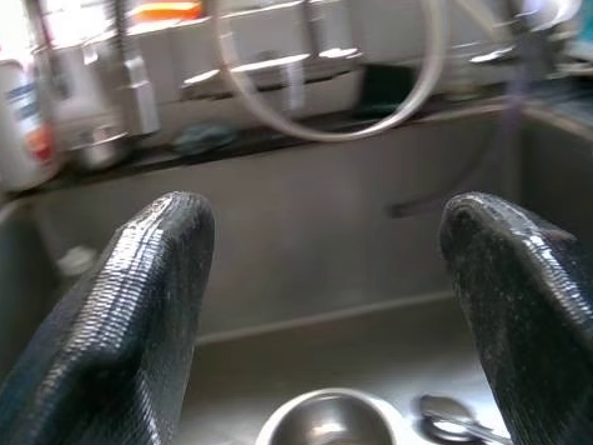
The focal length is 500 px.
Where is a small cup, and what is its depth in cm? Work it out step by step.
Position in the image: (330, 433)
Edge pixels: (261, 429), (405, 429)
Apparent size = 405 - 261 = 144 px
Actual size ≈ 12.3 cm
Distance from the camera = focal length * actual size / apparent size = 500 * 12.3 / 144 = 42.7 cm
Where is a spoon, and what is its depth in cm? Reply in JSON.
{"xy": [460, 428], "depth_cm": 42.8}
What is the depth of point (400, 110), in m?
0.526
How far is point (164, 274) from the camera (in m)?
0.067
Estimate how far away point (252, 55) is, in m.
0.559
